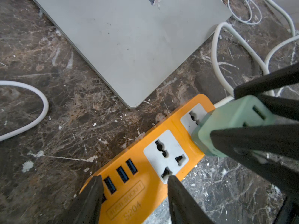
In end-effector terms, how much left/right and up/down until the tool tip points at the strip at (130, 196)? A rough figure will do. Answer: Left by 0 centimetres, down by 1 centimetre
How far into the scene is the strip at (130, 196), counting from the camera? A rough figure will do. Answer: 10 centimetres
